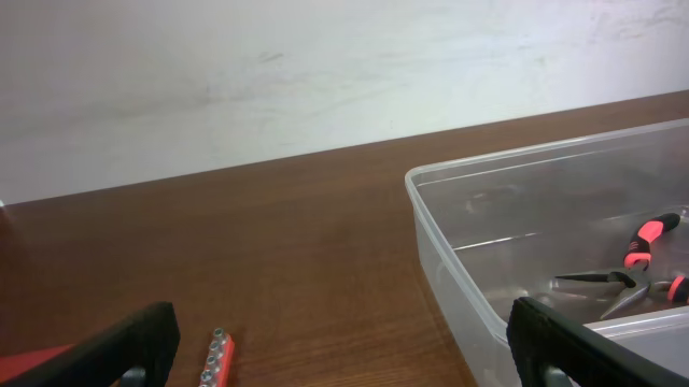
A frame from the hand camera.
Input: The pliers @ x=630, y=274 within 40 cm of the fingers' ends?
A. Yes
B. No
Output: A.
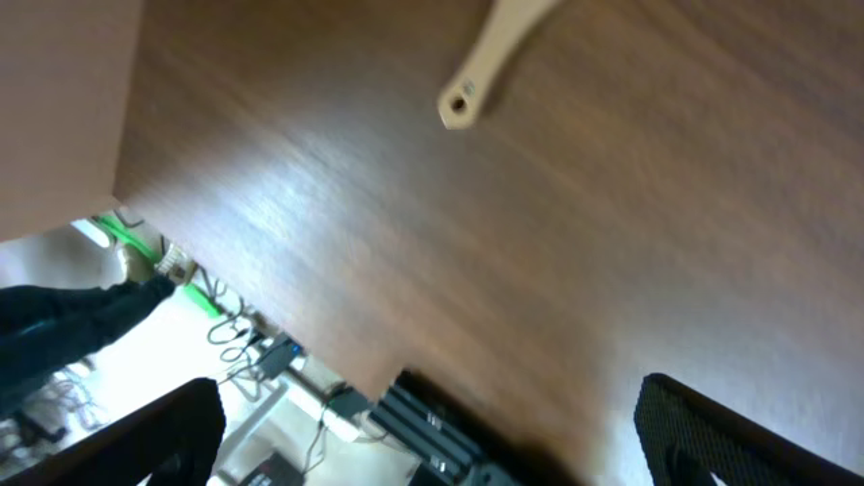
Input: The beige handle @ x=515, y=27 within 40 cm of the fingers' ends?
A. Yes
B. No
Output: A.
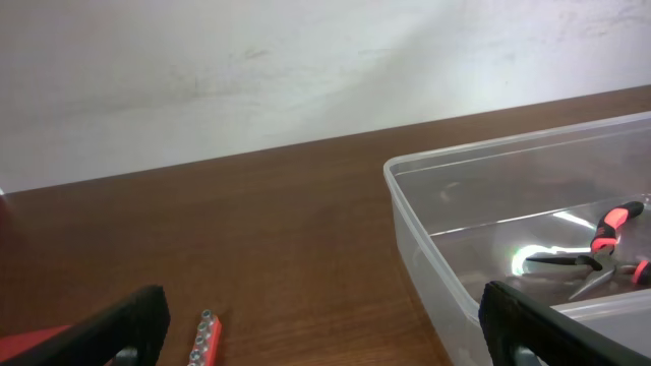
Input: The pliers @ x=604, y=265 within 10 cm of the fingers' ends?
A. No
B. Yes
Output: A.
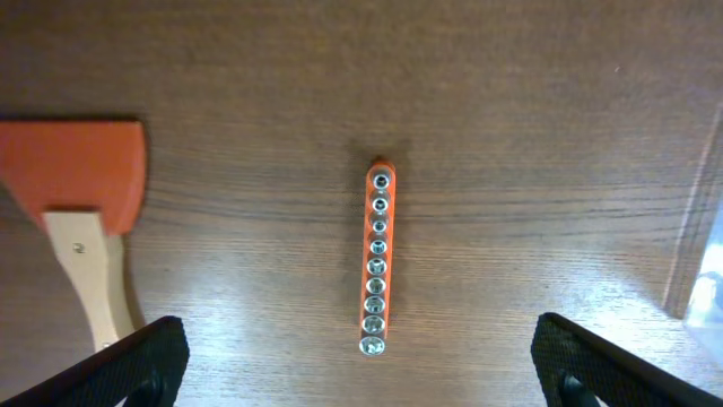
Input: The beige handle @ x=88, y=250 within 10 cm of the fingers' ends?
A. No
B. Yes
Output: A.
